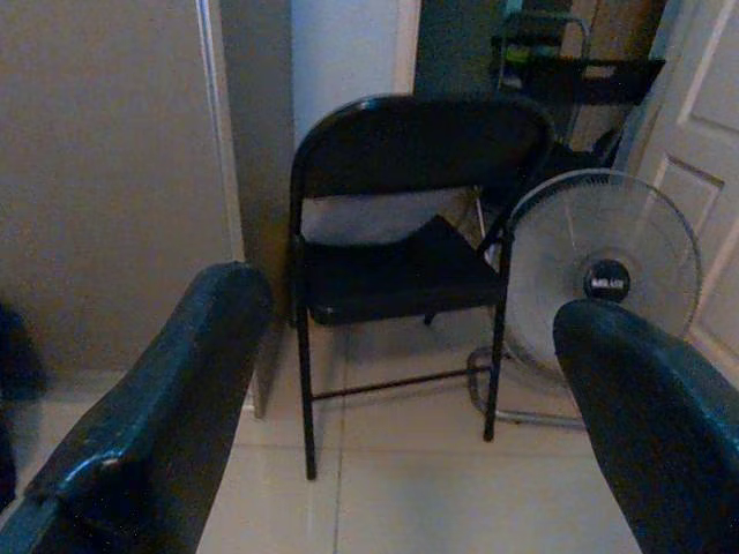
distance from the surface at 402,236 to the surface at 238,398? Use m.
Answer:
Approximately 0.794 meters.
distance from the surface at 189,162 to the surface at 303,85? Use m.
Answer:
Approximately 0.514 meters.
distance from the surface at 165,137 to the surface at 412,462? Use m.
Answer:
Approximately 0.712 meters.
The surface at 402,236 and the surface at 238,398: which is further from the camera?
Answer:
The surface at 402,236.
